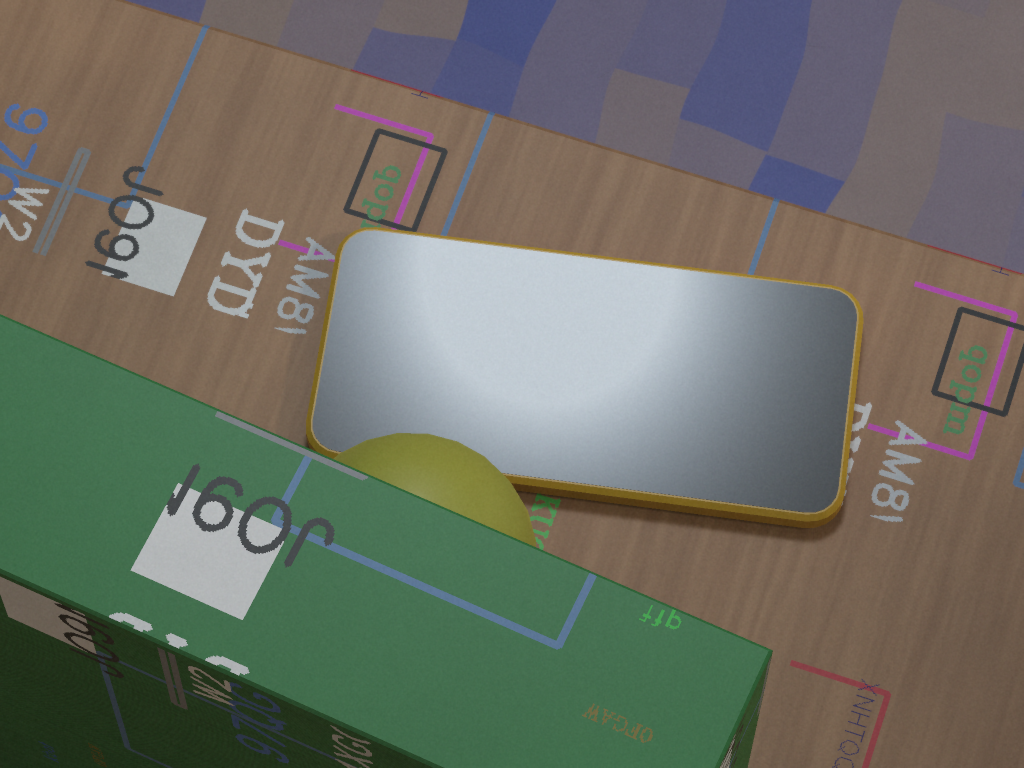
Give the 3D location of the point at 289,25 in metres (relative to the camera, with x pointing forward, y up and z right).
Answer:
(2.069, 0.211, -0.131)

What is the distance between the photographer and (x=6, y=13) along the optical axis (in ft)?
3.453

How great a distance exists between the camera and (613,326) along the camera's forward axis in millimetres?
1002

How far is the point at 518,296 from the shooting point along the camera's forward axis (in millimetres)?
1006

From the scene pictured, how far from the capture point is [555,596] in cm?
78.8

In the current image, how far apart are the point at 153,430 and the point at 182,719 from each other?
0.240 ft

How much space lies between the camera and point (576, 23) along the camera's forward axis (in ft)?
6.792

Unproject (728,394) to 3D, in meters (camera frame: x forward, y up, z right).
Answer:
(0.994, -0.003, 0.061)

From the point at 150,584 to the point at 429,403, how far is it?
21.5 centimetres

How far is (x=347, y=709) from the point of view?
777 millimetres

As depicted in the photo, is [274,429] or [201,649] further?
[274,429]

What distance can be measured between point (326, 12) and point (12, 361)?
50.38 inches

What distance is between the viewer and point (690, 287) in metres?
1.007

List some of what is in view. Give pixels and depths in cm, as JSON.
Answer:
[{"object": "phone", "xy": [595, 373], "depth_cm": 99.6}]

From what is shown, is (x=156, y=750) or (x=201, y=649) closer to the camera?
(x=201, y=649)

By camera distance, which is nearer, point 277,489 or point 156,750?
point 277,489

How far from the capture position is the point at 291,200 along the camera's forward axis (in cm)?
102.7

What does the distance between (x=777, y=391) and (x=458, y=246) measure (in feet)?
0.332
